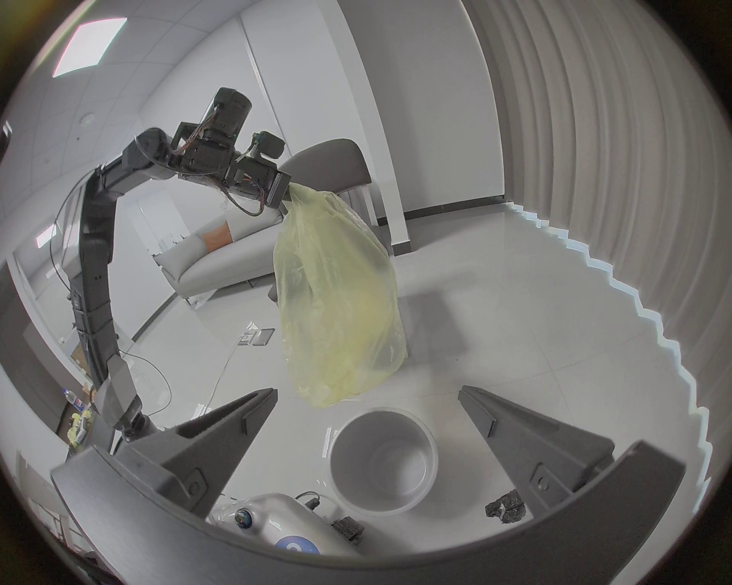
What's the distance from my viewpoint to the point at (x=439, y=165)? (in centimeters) Around 163.3 cm
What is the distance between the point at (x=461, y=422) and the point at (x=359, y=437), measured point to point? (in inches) Around 12.5 in
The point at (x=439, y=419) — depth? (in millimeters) Around 537 mm
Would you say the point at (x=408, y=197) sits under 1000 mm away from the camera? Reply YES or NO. NO
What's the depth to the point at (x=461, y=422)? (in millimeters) Around 505 mm
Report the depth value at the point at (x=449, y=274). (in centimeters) Around 110.5 cm
